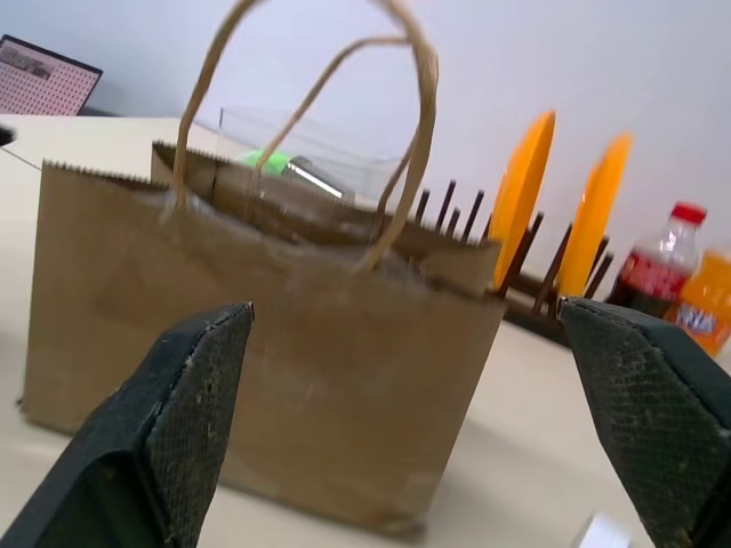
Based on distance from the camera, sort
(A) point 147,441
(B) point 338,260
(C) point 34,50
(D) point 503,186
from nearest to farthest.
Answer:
(A) point 147,441, (B) point 338,260, (D) point 503,186, (C) point 34,50

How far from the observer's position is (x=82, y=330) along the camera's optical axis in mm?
195

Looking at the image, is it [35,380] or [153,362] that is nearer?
[153,362]

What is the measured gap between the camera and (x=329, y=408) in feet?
0.628

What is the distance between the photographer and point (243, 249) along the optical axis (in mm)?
178

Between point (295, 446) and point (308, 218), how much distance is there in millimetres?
106

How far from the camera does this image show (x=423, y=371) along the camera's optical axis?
0.185 meters

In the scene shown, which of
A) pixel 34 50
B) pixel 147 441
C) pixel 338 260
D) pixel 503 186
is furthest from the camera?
pixel 34 50

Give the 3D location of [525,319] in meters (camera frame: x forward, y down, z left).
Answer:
(0.450, 0.044, -0.166)

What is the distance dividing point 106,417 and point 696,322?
1.792 feet

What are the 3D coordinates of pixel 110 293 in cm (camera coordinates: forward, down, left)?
(18.9, 0.8, 10.6)

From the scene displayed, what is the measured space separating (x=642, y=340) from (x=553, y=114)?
1.362ft

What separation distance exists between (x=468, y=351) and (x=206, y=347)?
129 mm

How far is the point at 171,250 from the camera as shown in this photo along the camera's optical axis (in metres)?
0.182

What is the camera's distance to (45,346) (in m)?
0.199

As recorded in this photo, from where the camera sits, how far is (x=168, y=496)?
62 millimetres

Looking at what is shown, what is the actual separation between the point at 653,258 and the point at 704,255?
57 millimetres

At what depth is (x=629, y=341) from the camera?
0.077m

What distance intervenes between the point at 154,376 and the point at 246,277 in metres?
0.116

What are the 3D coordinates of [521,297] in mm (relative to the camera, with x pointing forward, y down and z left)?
(522, 26, -188)

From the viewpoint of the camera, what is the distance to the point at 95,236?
0.602 feet

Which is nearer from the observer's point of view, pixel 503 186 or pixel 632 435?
pixel 632 435

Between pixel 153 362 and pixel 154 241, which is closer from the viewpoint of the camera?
pixel 153 362
